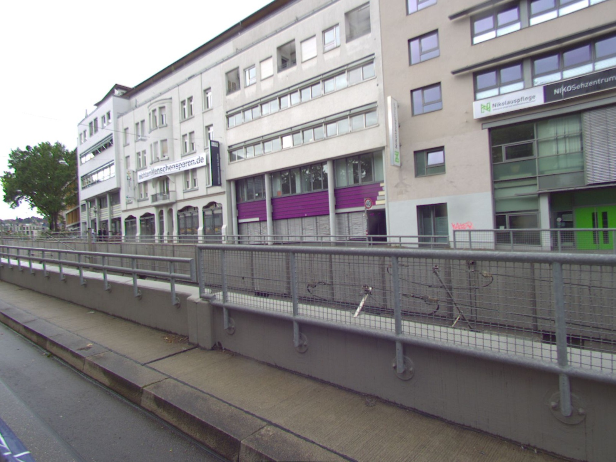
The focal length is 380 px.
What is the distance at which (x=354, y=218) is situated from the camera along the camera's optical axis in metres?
27.1

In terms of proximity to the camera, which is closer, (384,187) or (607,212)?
(607,212)

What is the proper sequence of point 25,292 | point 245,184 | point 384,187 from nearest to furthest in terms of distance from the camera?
point 25,292, point 384,187, point 245,184

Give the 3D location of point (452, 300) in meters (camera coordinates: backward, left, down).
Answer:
(-10.63, -3.95, 1.83)

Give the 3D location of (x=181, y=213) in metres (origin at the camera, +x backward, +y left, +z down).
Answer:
(-39.85, 13.29, -1.81)

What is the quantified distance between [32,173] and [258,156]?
186ft

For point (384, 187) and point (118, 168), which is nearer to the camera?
point (384, 187)

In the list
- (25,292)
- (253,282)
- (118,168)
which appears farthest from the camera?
(118,168)

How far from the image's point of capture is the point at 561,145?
1945 centimetres

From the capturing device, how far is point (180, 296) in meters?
19.1

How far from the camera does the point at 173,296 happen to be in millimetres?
19675

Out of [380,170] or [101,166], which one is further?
[101,166]

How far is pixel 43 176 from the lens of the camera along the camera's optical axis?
232ft

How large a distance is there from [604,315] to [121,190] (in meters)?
49.2

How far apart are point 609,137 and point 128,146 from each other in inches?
1785

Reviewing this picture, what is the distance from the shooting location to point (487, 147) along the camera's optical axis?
20961mm

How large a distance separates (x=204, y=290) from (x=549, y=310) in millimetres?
13617

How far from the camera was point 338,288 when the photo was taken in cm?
1296

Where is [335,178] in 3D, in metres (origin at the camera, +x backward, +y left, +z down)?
(-28.16, -2.00, -3.73)

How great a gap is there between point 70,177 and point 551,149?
74.3 m

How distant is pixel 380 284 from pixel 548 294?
4.37 m

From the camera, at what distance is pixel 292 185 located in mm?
36761

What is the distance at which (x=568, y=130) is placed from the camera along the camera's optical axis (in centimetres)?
1934
